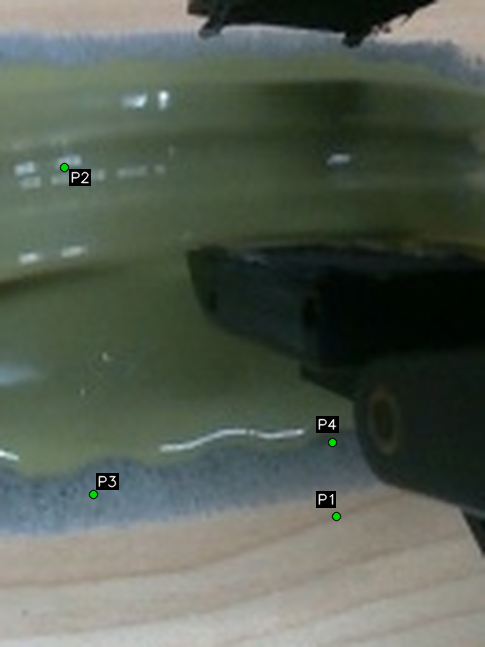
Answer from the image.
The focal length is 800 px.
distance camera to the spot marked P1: 15.8 cm.
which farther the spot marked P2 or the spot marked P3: The spot marked P3.
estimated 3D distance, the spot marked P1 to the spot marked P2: 9.7 cm.
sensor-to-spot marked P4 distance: 16.1 cm.
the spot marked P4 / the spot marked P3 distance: 4.7 cm.
